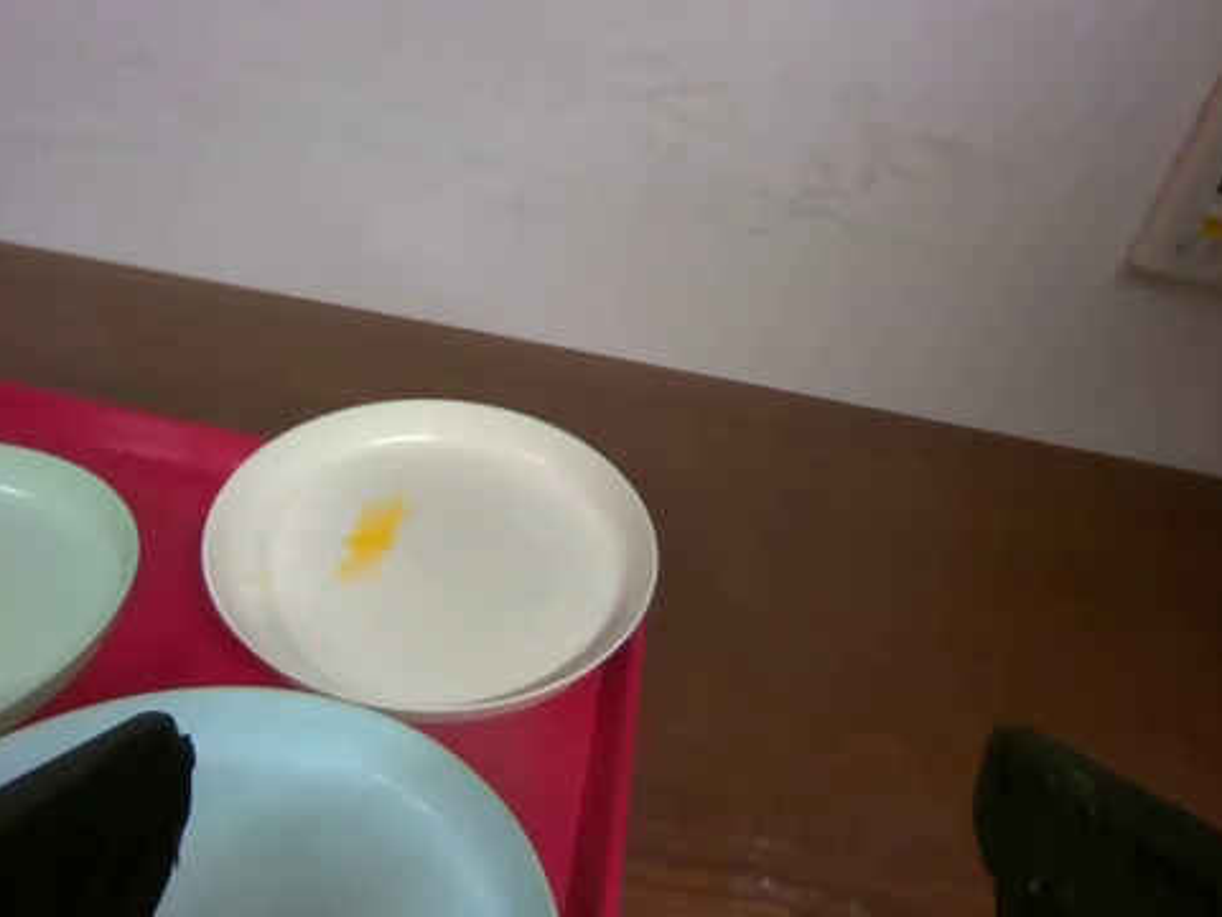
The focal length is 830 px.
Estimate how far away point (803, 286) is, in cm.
58.7
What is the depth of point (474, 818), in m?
0.248
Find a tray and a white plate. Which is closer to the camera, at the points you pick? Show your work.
Tray: pixel (548, 752), depth ≈ 29.4 cm
White plate: pixel (428, 556), depth ≈ 36.3 cm
Depths: 29.4 < 36.3
Closer to the camera: tray
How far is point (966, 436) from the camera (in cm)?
61.2
